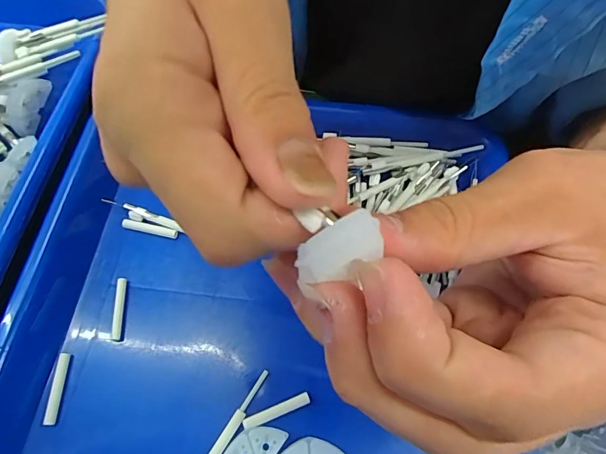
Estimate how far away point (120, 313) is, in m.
0.226
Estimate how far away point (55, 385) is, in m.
0.208
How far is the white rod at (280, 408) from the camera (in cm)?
20.3
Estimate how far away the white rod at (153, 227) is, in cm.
24.8
